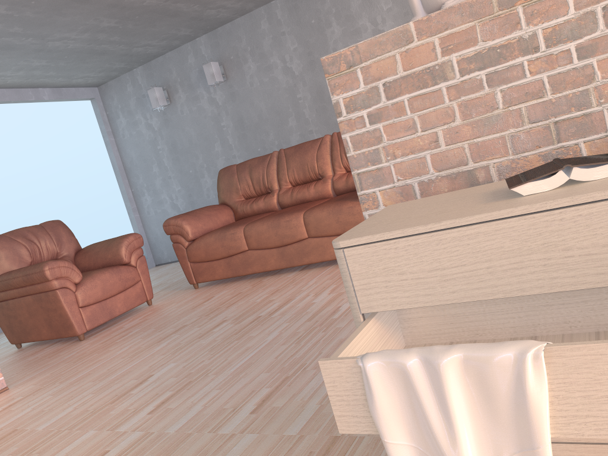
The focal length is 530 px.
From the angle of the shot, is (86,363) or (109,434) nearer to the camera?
(109,434)

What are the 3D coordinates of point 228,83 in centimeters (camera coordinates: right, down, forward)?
(-85, -163, 593)

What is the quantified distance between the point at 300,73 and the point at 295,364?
13.0 feet

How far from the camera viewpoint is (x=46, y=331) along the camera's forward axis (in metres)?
3.91

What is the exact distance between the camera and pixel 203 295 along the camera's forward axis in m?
4.20

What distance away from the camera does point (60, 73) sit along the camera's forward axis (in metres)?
5.81

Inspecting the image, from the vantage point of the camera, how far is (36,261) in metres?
4.30

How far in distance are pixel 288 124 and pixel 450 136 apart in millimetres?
4448

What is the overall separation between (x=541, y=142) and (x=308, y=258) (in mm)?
2741

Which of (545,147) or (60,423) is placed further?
(60,423)

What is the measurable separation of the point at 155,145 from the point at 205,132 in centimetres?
81

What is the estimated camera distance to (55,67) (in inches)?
219

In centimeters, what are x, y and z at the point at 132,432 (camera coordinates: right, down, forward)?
(-64, 77, 197)

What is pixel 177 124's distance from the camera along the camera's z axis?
640cm

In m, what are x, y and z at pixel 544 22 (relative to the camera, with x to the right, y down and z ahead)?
(0.55, -0.48, 1.22)

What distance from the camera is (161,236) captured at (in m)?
6.97

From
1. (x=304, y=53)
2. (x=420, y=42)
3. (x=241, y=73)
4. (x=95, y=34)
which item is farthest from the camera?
(x=241, y=73)

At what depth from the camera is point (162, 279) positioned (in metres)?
5.69

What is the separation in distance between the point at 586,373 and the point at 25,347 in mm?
4381

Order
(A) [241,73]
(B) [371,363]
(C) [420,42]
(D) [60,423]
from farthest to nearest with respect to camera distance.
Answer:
(A) [241,73], (D) [60,423], (C) [420,42], (B) [371,363]

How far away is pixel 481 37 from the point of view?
4.22 feet

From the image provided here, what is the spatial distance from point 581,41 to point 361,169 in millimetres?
619

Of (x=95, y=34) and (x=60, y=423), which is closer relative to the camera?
(x=60, y=423)
